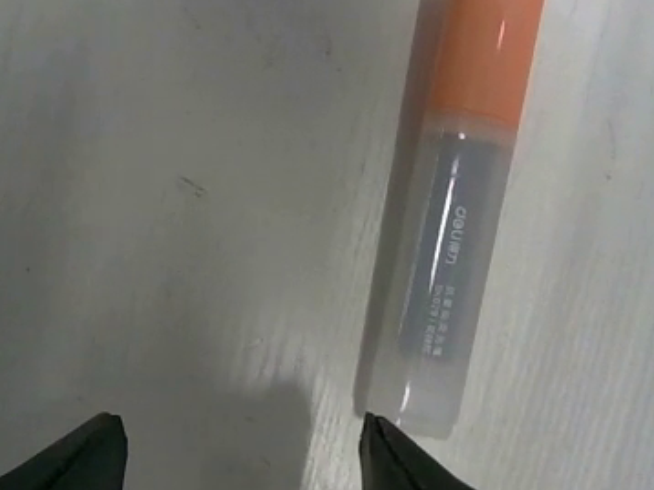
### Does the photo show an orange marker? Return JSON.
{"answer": true}

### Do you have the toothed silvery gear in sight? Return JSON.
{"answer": false}

